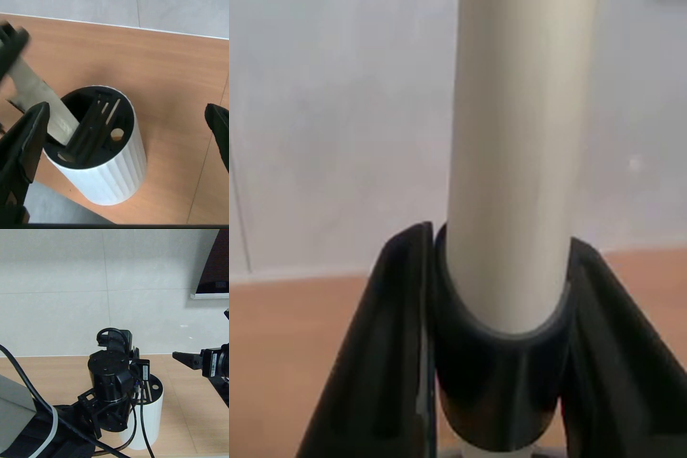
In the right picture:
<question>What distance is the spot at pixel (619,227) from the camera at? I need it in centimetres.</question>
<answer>80.8 centimetres</answer>
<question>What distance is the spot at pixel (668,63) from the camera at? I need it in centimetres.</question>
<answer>69.5 centimetres</answer>
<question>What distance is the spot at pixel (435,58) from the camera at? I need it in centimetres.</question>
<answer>62.3 centimetres</answer>
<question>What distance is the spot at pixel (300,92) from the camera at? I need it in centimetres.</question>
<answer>60.8 centimetres</answer>
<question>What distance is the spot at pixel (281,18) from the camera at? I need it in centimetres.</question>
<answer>56.9 centimetres</answer>
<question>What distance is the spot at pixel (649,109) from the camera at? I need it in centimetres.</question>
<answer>72.2 centimetres</answer>
